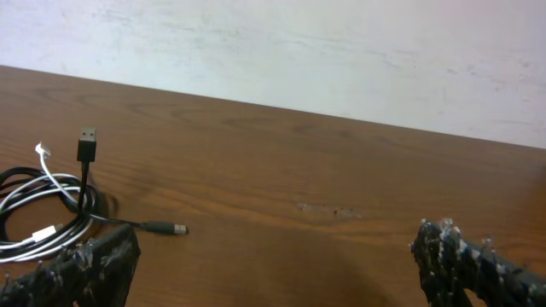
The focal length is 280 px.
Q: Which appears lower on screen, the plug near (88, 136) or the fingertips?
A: the fingertips
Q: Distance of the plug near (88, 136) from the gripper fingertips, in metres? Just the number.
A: 0.248
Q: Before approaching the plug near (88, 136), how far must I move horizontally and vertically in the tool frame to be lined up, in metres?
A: left: 0.176 and down: 0.025
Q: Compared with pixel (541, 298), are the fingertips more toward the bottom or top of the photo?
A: top
